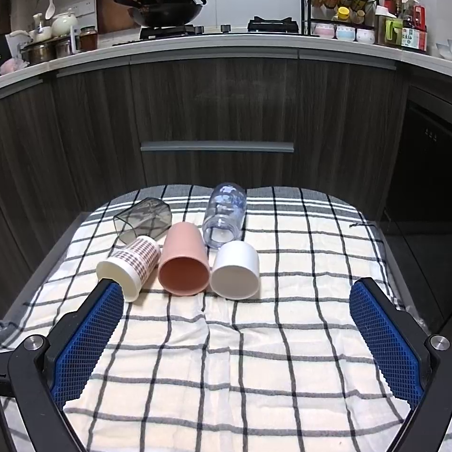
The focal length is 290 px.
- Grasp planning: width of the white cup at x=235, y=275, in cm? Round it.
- roughly 6 centimetres
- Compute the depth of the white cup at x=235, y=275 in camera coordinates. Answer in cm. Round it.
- Looks like 38 centimetres.
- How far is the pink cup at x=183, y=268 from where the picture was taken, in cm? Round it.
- The camera is 42 centimetres from the pink cup at x=183, y=268.
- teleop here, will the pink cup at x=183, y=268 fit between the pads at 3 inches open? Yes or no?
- yes
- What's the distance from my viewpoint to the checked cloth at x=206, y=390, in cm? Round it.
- Around 28 centimetres.
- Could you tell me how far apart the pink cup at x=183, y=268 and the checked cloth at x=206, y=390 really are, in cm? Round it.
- About 19 centimetres.
